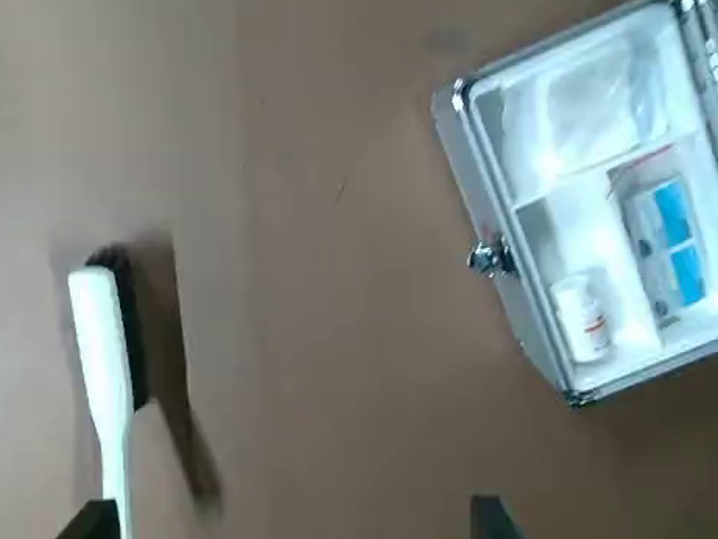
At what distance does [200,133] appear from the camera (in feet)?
1.671

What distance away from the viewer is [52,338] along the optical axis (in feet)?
1.763

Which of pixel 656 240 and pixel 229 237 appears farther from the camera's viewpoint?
pixel 229 237

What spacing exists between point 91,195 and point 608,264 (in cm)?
42.5

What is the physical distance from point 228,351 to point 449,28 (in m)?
0.336

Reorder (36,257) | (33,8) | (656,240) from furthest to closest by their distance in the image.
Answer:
(36,257)
(33,8)
(656,240)

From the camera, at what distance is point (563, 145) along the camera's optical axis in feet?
1.386

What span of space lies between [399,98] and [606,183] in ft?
0.590

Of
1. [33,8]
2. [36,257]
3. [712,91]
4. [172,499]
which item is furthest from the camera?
[172,499]

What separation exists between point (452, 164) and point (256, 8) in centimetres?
20.5

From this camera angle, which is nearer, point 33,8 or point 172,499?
point 33,8

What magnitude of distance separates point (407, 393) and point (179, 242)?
0.248 metres

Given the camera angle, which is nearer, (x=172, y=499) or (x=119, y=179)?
(x=119, y=179)

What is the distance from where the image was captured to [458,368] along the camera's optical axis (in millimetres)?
556

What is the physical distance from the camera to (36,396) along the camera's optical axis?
547mm

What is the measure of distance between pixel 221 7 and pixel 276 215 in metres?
0.174

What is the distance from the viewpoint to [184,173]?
1.689 feet

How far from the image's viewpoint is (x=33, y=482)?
56.2 cm

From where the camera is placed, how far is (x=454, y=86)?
0.407 meters

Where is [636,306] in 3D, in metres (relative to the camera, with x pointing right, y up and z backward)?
(0.204, -0.027, -0.450)

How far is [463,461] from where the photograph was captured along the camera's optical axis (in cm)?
57.4

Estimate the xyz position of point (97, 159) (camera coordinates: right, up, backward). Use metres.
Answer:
(-0.224, 0.094, -0.510)

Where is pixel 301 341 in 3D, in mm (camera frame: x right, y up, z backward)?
(-53, -66, -546)
